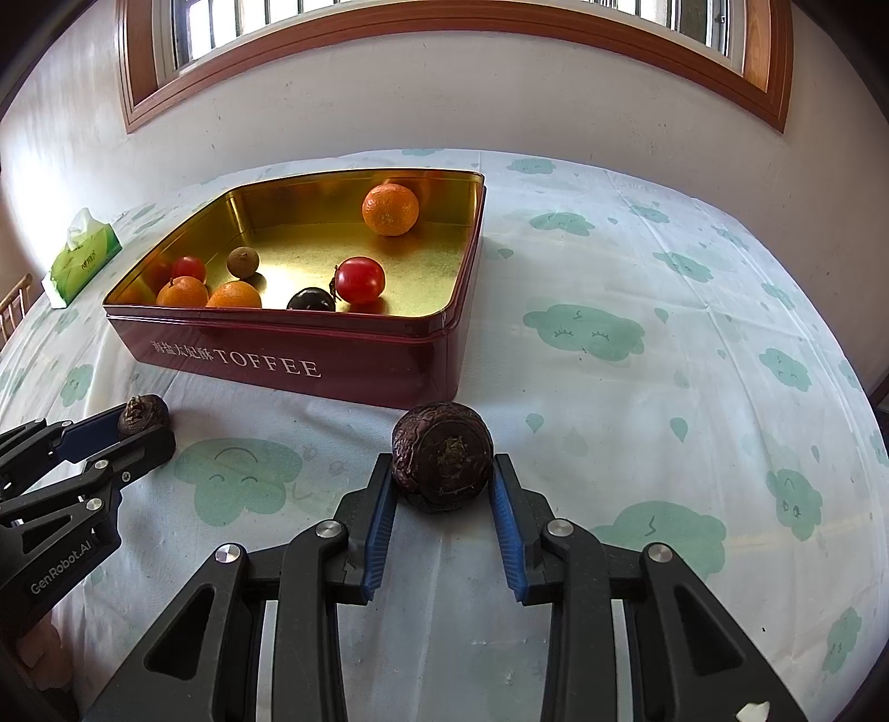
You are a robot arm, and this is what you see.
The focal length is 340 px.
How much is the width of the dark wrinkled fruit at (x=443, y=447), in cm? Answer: 3.3
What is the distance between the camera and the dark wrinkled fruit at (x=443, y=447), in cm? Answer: 10.7
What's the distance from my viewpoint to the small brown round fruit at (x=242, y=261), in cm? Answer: 20.4
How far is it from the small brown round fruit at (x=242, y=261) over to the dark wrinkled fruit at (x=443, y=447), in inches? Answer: 8.0
